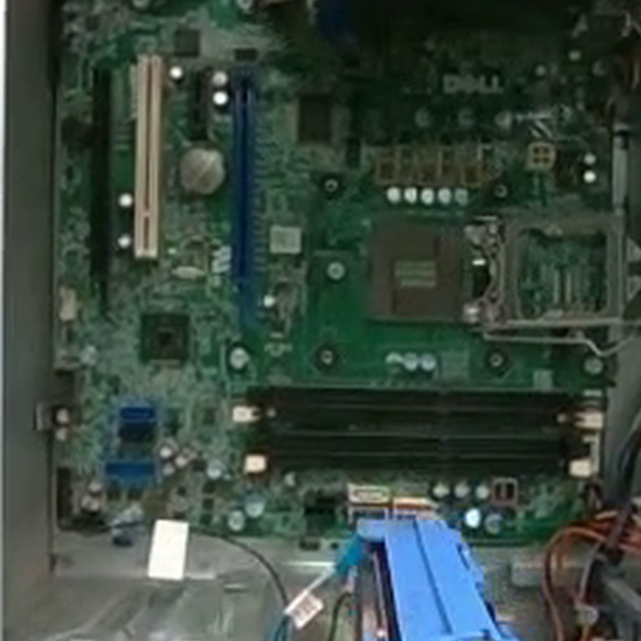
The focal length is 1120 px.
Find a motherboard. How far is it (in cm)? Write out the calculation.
Location: (350, 271)
Edges: (58, 244), (629, 251)
Size in pixels = √((629 − 58)² + (251 − 244)²) = 571 px
Real size ≈ 24.5 cm
Distance from the camera = focal length × real size ÷ size in pixels = 1120 × 24.5 ÷ 571 = 48.1 cm
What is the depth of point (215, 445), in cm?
48.9
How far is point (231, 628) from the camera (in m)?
0.40
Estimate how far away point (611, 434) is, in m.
0.50
